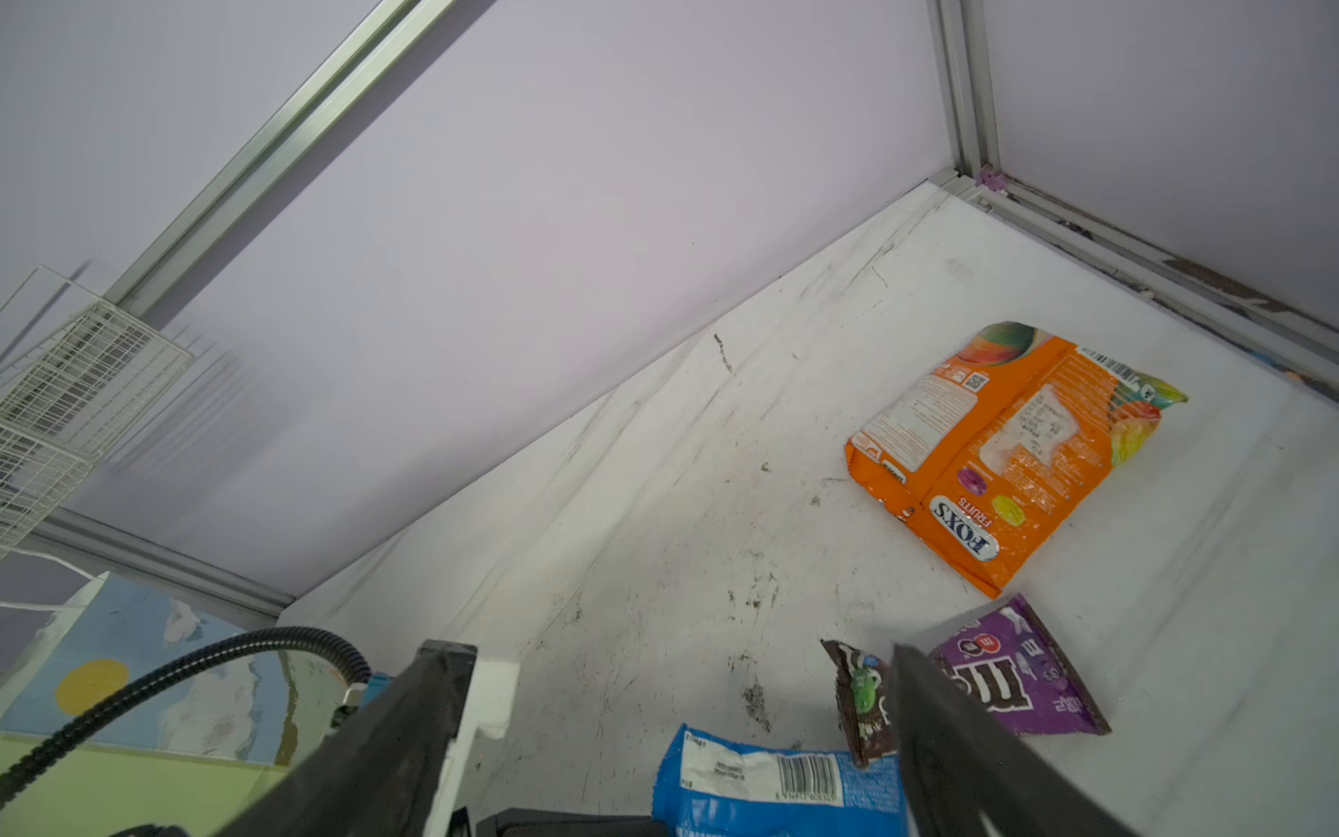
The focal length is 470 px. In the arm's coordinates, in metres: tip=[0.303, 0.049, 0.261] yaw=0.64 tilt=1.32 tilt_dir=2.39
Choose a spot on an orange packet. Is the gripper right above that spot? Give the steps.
Orange packet: at (1006, 434)
Spot straight below the gripper: (931, 817)
Offset right in the picture ≈ 0.115 m
Offset up in the picture ≈ 0.159 m
Picture right, in the arm's axes = (cos(yaw), sin(yaw)) = (cos(0.64), sin(0.64)) = (0.802, 0.597)
Picture up, in the arm's axes = (-sin(yaw), cos(yaw)) = (-0.597, 0.802)
Move = offset right * picture right + offset up * picture up = 0.115 * (0.802, 0.597) + 0.159 * (-0.597, 0.802) = (-0.003, 0.196) m
Target = tip + move = (0.303, 0.049) + (-0.003, 0.196) = (0.300, 0.245) m
Length of the move = sqrt((-0.003)^2 + 0.196^2) = 0.196 m
Lined up (within 0.02 m)? 0.196 >= 0.02, so no
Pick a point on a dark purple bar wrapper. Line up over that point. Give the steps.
Dark purple bar wrapper: at (1001, 658)
Spot straight below the gripper: (931, 817)
Offset right in the picture ≈ 0.060 m
Offset up in the picture ≈ 0.054 m
Picture right, in the arm's axes = (cos(yaw), sin(yaw)) = (cos(0.64), sin(0.64)) = (0.802, 0.597)
Picture up, in the arm's axes = (-sin(yaw), cos(yaw)) = (-0.597, 0.802)
Move = offset right * picture right + offset up * picture up = 0.060 * (0.802, 0.597) + 0.054 * (-0.597, 0.802) = (0.016, 0.079) m
Target = tip + move = (0.303, 0.049) + (0.016, 0.079) = (0.319, 0.128) m
Length of the move = sqrt(0.016^2 + 0.079^2) = 0.081 m
Lined up before moving (within 0.02 m)? 0.081 >= 0.02, so no
